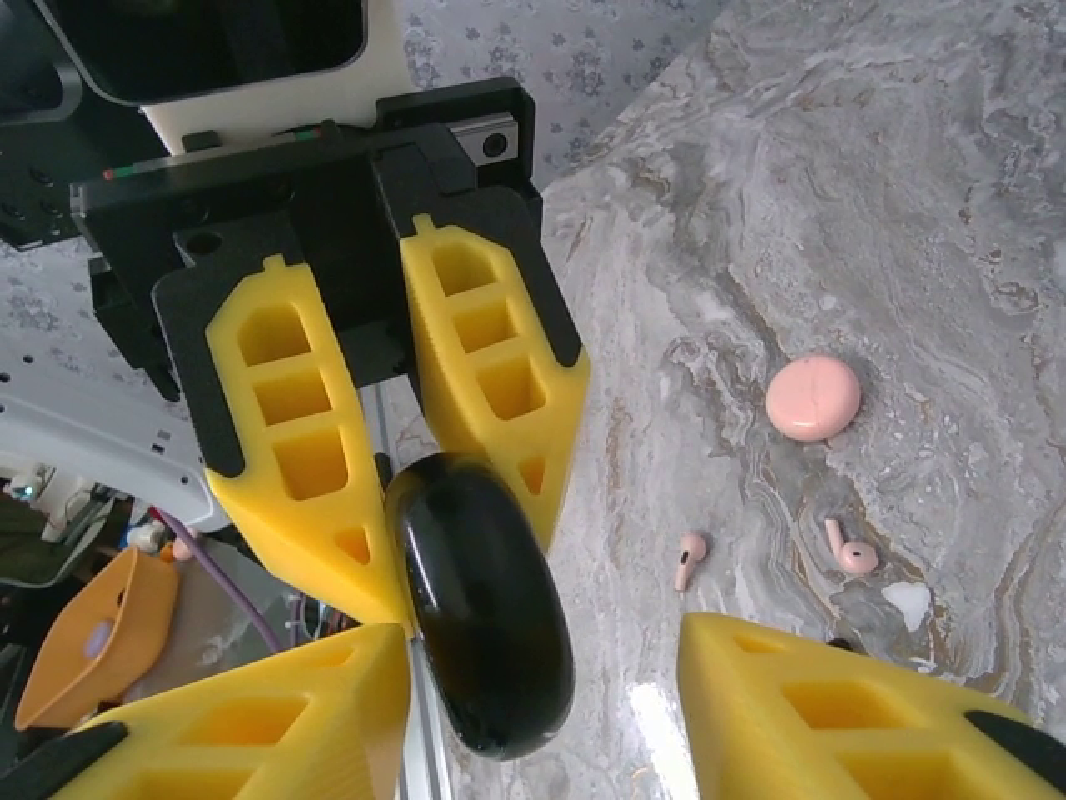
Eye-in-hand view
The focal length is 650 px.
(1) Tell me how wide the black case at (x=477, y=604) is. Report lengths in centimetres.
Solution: 2.0 cm
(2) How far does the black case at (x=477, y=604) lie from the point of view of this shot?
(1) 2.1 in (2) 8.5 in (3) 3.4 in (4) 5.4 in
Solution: 3
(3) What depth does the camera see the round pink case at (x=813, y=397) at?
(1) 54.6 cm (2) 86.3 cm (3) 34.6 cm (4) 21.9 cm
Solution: 3
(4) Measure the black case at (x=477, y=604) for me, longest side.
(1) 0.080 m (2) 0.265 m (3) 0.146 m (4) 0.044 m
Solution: 4
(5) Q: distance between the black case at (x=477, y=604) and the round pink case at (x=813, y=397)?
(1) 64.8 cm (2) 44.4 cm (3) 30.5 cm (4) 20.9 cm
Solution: 3
